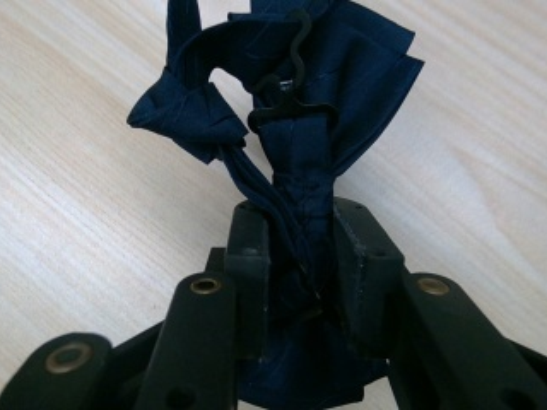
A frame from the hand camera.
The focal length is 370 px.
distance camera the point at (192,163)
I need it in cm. 15.6 centimetres
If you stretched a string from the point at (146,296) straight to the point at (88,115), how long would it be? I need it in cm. 8.1 centimetres
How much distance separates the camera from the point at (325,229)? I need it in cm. 9.0 centimetres
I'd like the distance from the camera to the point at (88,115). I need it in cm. 15.8 centimetres
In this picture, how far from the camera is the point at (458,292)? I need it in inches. 2.7 inches
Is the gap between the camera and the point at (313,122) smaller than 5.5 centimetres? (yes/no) no
